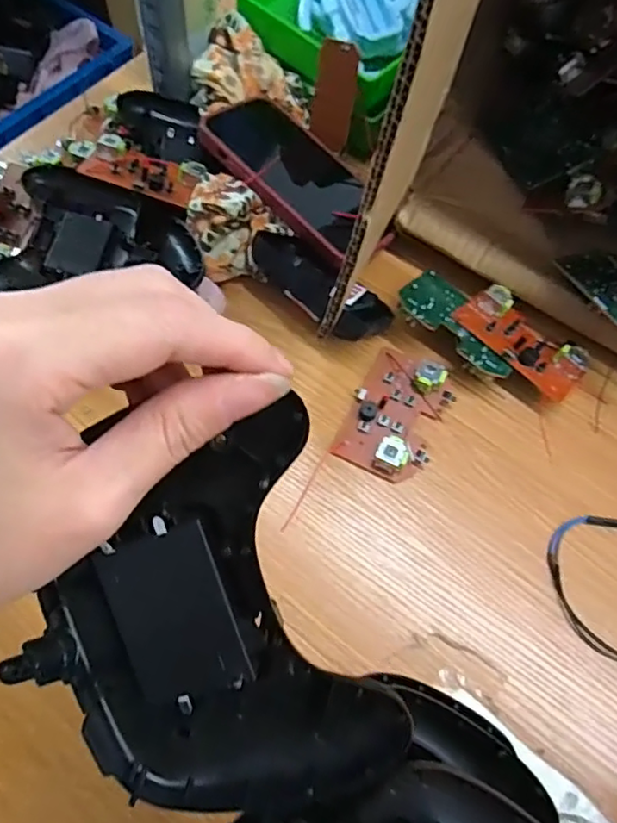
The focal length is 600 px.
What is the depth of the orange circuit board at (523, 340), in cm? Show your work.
Endpoints: (473, 296), (575, 386)
Actual span ~ 9.4 cm
Apparent span = sqrt((575 - 473)**2 + (386 - 296)**2) = 136 px
Distance = focal length * actual span / apparent span = 600 * 9.4 / 136 = 41.5 cm
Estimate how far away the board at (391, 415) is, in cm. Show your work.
Endpoints: (426, 359), (374, 475)
Actual span ~ 8.5 cm
Apparent span = sqrt((426 - 374)**2 + (475 - 359)**2) = 127 px
Distance = focal length * actual span / apparent span = 600 * 8.5 / 127 = 40.2 cm
